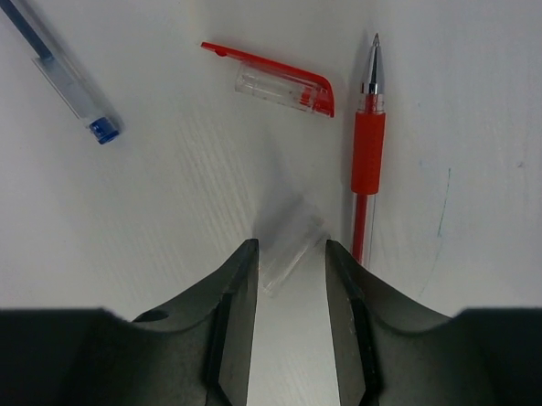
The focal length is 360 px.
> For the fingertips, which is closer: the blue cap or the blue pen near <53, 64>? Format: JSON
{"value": "blue cap"}
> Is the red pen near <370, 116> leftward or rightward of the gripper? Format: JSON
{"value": "right"}
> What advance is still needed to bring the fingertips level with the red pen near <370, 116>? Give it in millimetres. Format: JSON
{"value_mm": 22}
